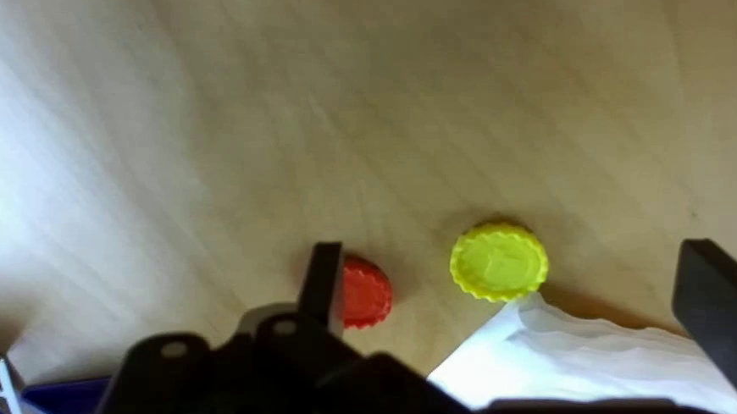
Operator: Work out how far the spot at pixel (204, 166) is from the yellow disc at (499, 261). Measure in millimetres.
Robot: 102 millimetres.
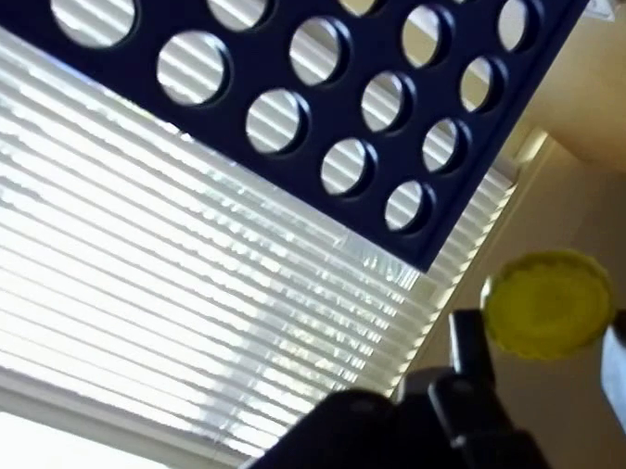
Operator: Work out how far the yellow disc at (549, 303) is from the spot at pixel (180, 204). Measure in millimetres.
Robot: 743 millimetres.
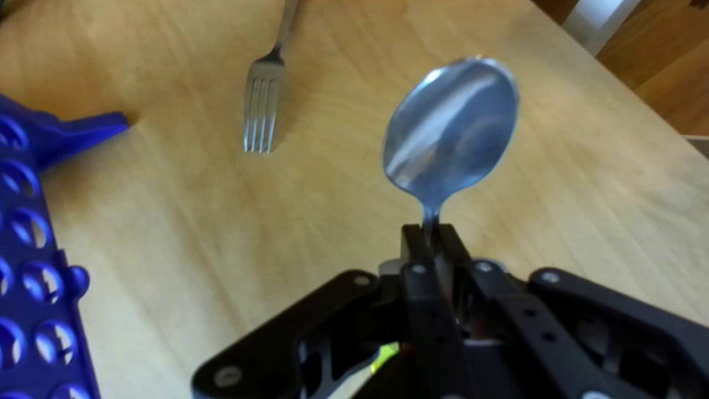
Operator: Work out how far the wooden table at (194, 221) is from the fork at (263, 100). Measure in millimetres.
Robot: 105 millimetres.
